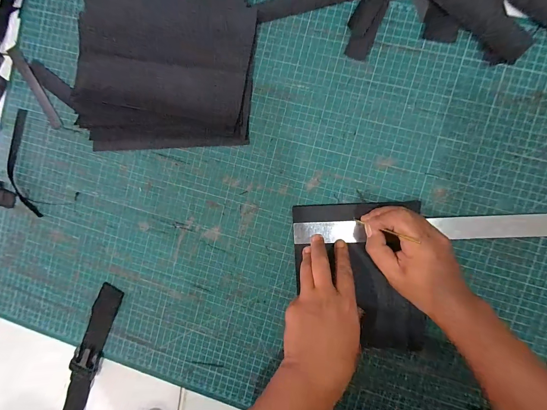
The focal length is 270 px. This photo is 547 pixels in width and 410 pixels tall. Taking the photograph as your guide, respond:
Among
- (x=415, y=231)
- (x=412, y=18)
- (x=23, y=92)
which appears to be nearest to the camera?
(x=415, y=231)

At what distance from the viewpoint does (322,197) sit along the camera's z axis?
367 mm

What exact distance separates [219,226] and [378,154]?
240 millimetres

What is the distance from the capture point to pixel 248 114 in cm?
36.9

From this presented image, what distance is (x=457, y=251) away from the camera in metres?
0.355

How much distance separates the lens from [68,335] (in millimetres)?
430

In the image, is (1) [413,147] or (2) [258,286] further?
(2) [258,286]

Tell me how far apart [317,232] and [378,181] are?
0.105 metres

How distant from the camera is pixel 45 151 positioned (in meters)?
0.406

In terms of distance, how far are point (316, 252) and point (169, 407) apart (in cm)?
38.9

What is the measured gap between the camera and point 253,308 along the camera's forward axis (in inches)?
15.41

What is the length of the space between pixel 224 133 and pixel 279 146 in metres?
0.081

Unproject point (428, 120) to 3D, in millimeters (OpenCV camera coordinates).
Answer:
(199, -109, 345)

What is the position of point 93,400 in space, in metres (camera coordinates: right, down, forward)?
(-0.286, 0.310, 0.435)

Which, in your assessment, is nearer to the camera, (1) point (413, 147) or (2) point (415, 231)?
(2) point (415, 231)

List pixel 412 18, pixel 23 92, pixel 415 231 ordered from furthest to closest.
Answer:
pixel 23 92 → pixel 412 18 → pixel 415 231

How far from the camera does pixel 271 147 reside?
369mm

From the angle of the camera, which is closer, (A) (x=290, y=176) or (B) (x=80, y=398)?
(A) (x=290, y=176)

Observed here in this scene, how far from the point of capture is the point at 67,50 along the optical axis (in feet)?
1.281

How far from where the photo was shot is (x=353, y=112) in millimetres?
353

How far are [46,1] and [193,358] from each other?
0.591 metres

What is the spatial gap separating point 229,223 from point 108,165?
207mm

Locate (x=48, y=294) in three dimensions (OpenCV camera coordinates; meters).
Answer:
(-0.362, 0.143, 0.429)
